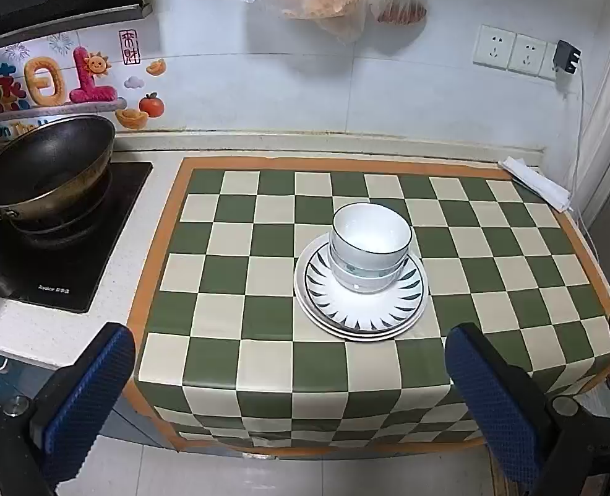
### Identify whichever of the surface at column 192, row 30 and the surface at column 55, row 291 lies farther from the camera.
surface at column 192, row 30

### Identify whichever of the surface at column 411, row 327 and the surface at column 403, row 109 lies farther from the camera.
surface at column 403, row 109

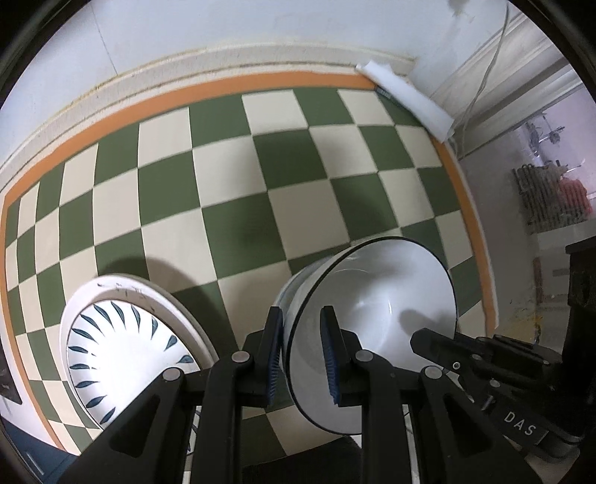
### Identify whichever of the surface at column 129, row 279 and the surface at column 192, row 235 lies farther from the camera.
surface at column 192, row 235

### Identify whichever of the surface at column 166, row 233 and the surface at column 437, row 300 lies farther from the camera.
surface at column 166, row 233

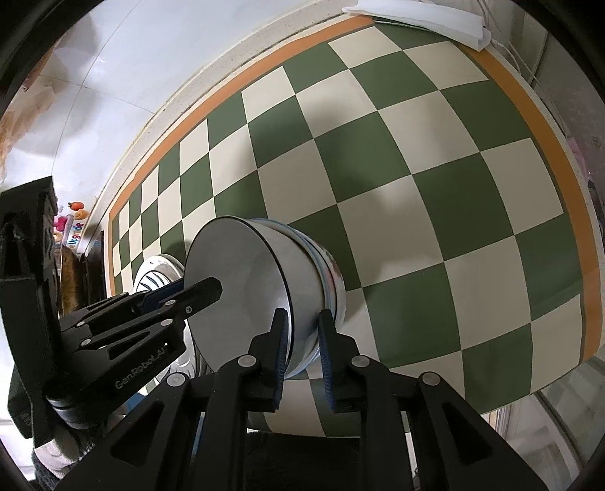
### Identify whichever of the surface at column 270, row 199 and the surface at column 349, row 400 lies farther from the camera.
surface at column 270, row 199

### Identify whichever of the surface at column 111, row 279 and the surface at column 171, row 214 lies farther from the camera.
surface at column 111, row 279

